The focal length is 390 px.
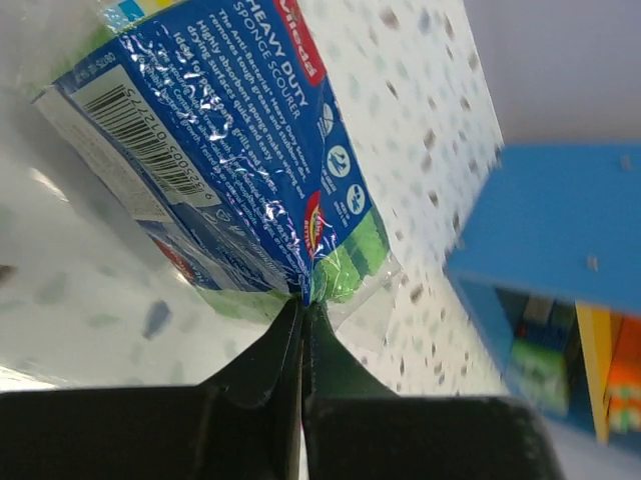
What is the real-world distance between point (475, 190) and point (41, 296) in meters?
0.435

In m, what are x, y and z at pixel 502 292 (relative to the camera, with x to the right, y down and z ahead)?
(0.253, 0.071, 0.561)

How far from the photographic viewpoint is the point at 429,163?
1.264ft

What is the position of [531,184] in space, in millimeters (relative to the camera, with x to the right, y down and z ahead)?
(235, -67, 445)

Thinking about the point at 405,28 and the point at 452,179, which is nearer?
the point at 405,28

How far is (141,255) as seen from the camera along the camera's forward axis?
200mm

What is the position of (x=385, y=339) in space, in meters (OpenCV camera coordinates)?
(0.056, 0.093, 0.378)

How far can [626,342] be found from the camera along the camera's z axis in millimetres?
545

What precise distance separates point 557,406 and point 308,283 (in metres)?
0.722

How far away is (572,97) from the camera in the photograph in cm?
43.0

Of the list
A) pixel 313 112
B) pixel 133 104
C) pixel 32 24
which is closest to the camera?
pixel 133 104

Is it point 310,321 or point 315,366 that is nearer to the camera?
point 315,366

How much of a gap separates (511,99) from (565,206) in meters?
0.154

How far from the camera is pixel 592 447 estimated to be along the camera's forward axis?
0.768 metres

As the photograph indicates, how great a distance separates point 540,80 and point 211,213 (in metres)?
0.453

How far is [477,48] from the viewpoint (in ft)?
1.380

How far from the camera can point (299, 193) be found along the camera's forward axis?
123mm

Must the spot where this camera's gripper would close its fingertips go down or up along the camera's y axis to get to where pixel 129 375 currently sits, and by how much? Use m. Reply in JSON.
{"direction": "down", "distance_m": 0.046}

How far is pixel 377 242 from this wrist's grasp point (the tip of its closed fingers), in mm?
40

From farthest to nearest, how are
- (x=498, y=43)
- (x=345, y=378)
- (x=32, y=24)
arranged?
(x=498, y=43) > (x=32, y=24) > (x=345, y=378)

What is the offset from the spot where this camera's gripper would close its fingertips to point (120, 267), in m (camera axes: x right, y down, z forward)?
(-0.095, -0.012, 0.046)

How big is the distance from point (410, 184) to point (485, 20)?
0.677 feet

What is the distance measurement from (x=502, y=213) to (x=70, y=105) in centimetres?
42.8

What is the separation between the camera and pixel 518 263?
39.6 cm

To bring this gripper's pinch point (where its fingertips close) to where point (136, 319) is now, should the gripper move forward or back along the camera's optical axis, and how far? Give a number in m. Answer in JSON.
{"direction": "forward", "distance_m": 0.055}

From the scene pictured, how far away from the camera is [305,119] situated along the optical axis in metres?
0.122

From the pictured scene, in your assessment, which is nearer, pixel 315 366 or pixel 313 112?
pixel 315 366
